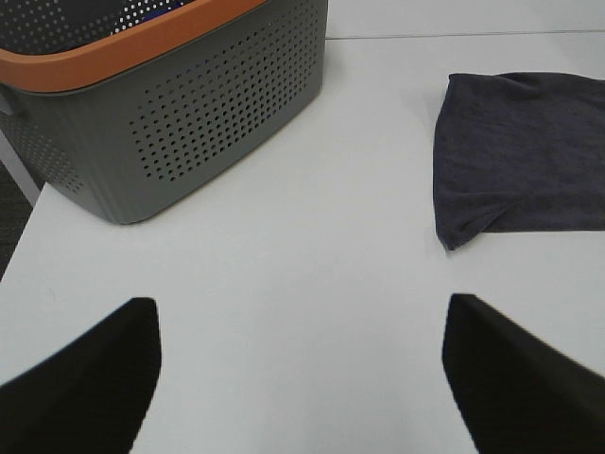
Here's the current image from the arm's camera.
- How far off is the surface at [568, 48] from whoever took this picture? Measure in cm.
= 67.4
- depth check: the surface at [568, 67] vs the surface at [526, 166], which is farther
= surface at [568, 67]
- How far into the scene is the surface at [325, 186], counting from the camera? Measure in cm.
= 50.2
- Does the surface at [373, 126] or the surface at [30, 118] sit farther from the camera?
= surface at [373, 126]
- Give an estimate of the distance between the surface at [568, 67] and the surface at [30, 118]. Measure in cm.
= 64.9
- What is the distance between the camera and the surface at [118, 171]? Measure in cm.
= 40.8
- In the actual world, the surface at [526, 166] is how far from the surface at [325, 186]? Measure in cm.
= 22.0
